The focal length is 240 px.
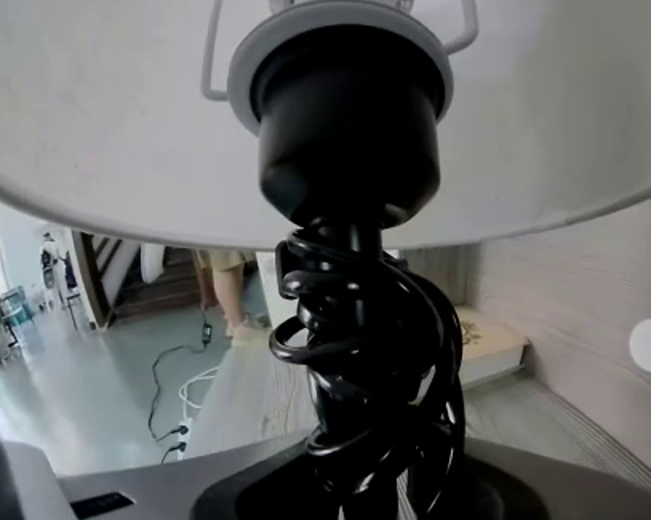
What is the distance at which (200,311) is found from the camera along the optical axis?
2326mm

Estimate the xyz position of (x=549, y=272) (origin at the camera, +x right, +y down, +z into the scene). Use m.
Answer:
(0.270, 0.004, 0.218)

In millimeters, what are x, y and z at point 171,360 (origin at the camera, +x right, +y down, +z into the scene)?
(-1021, 597, 1413)

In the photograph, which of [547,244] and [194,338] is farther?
[194,338]

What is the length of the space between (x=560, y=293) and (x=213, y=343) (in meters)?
1.816

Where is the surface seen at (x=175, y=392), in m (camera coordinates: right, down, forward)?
(-0.794, 0.622, 1.060)

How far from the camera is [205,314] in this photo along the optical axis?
220.7 cm

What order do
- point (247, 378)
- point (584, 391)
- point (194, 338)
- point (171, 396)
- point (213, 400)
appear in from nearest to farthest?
point (584, 391) < point (213, 400) < point (247, 378) < point (171, 396) < point (194, 338)

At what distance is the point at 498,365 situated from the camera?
24.9 centimetres

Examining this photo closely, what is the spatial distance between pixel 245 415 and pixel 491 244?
438mm

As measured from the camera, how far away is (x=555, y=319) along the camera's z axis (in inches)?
8.07

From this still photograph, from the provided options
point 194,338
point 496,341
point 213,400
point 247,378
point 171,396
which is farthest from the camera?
point 194,338

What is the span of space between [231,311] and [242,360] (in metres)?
1.072

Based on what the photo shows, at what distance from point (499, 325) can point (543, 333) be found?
0.077 metres

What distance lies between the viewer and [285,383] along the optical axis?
1.089 feet

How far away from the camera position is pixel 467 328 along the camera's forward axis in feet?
1.029

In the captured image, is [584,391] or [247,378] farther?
[247,378]

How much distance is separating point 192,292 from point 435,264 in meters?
2.765

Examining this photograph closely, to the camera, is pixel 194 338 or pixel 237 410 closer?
pixel 237 410

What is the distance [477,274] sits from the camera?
1.198 ft

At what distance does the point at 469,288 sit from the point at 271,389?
0.378 meters

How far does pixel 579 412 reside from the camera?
0.474ft

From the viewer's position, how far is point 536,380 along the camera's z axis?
0.220m
